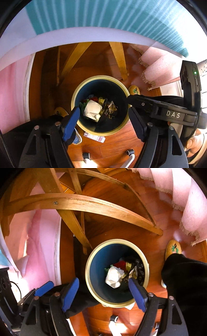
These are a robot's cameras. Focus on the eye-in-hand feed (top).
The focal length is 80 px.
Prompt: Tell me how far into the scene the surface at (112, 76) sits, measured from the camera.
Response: That's 62 centimetres.

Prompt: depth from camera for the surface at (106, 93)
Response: It's 45 centimetres away.

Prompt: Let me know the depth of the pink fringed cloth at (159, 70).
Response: Looks like 40 centimetres.

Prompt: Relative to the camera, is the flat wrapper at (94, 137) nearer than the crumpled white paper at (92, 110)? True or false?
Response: false

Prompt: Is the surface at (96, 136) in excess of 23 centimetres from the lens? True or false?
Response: true

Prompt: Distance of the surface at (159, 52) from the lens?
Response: Roughly 38 centimetres from the viewpoint.

